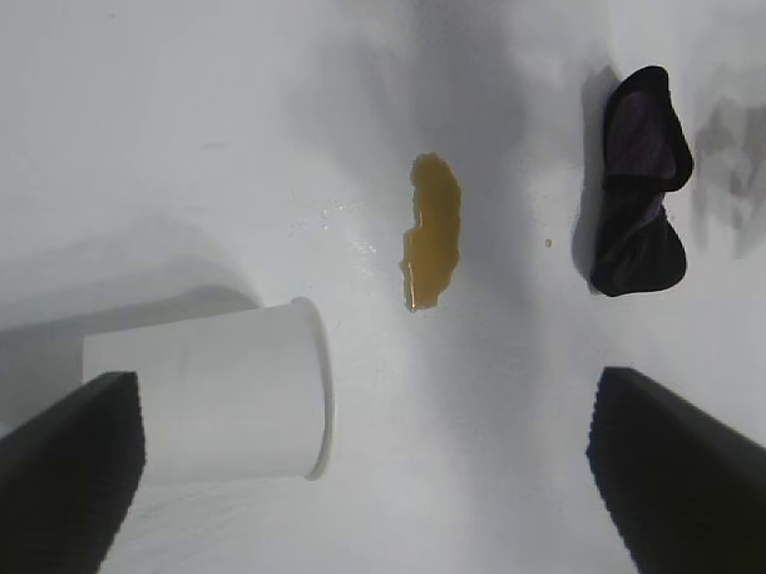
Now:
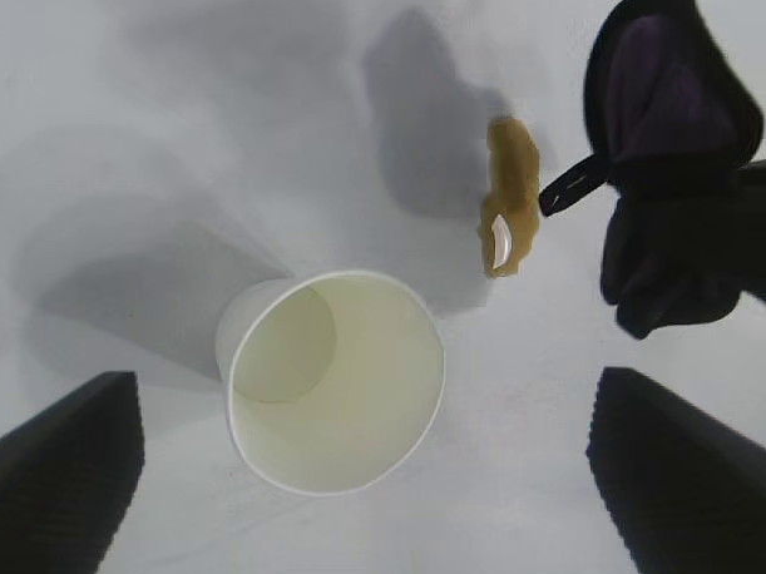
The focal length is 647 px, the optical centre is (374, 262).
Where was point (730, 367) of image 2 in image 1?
hidden
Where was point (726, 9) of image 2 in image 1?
[631, 56]
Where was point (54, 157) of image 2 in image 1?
out of view
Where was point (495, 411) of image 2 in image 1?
[414, 438]
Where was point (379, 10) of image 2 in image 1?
[308, 49]
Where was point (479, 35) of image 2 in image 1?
[405, 76]
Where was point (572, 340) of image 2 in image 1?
[486, 367]
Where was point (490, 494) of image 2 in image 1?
[408, 518]
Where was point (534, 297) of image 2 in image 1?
[452, 328]
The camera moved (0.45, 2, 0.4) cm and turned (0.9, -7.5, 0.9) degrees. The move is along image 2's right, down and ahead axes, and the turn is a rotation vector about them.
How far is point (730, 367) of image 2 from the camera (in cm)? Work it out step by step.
Match in image 1: hidden, so can't triangulate
Estimated depth ≈ 37.3 cm
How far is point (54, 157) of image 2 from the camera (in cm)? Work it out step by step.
Match in image 1: out of view, so can't triangulate
Estimated depth ≈ 22.4 cm
